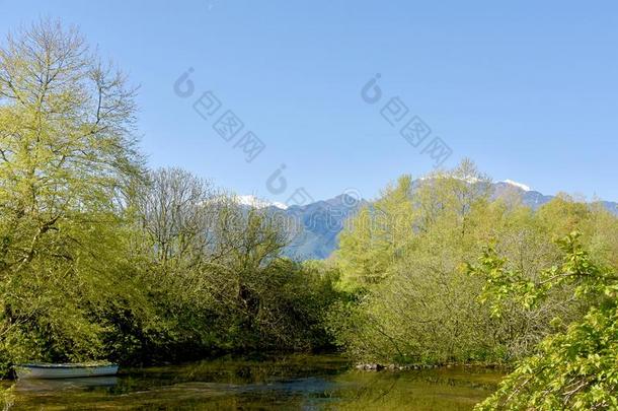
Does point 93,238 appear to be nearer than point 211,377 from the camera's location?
Yes

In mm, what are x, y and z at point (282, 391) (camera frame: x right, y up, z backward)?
(-1073, -7413, -22016)

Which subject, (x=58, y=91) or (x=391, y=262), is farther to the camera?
(x=391, y=262)

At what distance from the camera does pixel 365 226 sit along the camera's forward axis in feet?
158

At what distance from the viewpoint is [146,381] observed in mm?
24516

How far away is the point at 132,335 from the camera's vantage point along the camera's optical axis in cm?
2952

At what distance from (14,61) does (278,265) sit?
87.9ft

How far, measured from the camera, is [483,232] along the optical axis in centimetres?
4144

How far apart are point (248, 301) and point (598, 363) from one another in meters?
37.0

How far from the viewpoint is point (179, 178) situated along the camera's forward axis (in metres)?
43.0

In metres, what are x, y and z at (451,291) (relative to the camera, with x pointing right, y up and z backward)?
(7.27, -4.40, -28.12)

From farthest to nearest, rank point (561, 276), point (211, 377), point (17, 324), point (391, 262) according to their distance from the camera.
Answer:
1. point (391, 262)
2. point (211, 377)
3. point (17, 324)
4. point (561, 276)

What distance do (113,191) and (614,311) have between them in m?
17.0

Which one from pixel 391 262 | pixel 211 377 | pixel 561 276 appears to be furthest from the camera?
pixel 391 262

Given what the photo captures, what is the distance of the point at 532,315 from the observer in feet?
87.2

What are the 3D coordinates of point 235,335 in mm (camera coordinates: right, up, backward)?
(-5194, -9171, -38938)

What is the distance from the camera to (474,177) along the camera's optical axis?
51.7 meters

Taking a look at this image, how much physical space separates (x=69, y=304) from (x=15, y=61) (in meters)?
8.32

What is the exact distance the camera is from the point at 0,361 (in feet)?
67.9

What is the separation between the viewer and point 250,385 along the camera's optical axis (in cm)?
2370

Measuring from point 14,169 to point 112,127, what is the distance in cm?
433

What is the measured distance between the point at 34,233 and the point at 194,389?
895 centimetres

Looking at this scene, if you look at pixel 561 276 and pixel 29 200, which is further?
pixel 29 200
